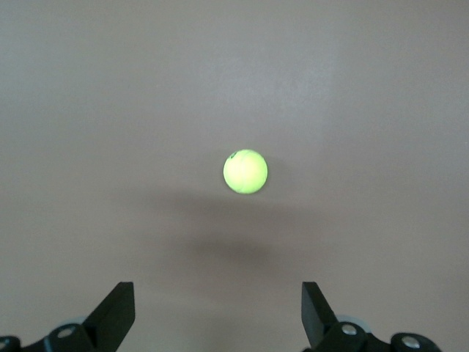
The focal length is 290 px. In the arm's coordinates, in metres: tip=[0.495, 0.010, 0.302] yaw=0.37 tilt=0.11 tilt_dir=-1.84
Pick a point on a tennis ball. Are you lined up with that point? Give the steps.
Tennis ball: pixel (245, 170)
Going straight down, the gripper lands at: (241, 190)
Error right in the image ≈ 0.005 m
Error up in the image ≈ 0.030 m
Image right, in the arm's axes = (cos(yaw), sin(yaw)) = (cos(0.37), sin(0.37)) = (0.932, 0.362)
Image up, in the arm's axes = (-sin(yaw), cos(yaw)) = (-0.362, 0.932)
Move = error right × image right + error up × image up = 0.005 × (0.932, 0.362) + 0.030 × (-0.362, 0.932) = (-0.006, 0.030) m
New position = tip + move = (0.495, 0.010) + (-0.006, 0.030) = (0.489, 0.040) m
Distance to move = √((-0.006)² + 0.030²) = 0.031 m
Lined up (within 0.02 m)? 0.031 ≥ 0.02, so no
